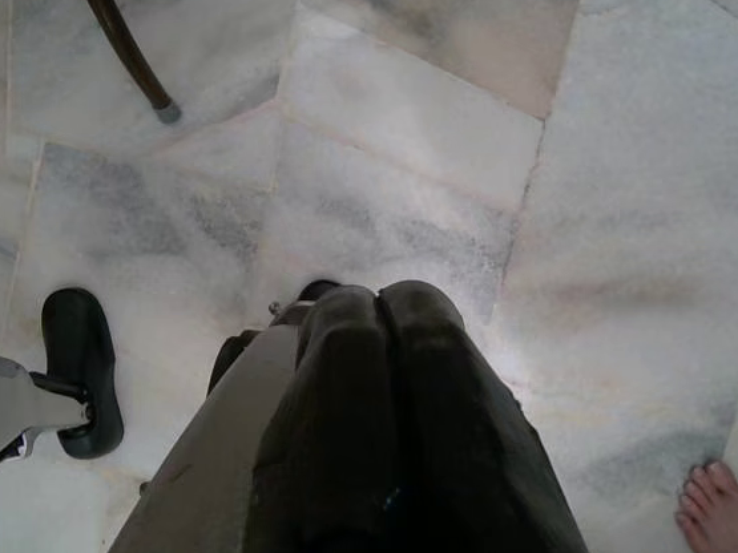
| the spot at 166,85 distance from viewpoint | 59 cm |
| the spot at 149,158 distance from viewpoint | 59 cm |
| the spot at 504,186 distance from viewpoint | 61 cm |
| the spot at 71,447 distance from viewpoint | 59 cm |
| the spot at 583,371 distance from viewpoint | 63 cm |
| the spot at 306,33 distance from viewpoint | 59 cm |
